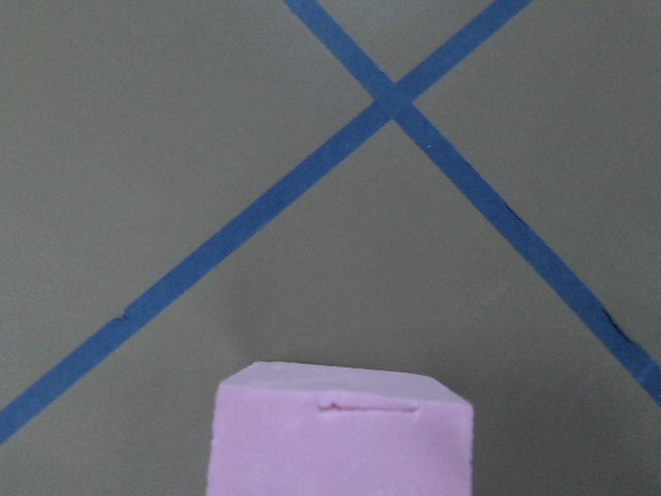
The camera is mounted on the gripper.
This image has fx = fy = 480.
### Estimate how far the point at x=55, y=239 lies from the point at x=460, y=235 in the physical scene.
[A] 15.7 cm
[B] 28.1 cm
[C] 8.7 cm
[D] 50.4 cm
A

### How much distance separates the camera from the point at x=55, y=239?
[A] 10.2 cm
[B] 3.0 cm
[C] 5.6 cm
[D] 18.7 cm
D

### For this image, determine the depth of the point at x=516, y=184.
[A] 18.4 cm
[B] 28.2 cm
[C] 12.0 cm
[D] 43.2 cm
A

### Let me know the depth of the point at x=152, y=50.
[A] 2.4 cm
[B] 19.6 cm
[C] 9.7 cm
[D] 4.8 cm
B

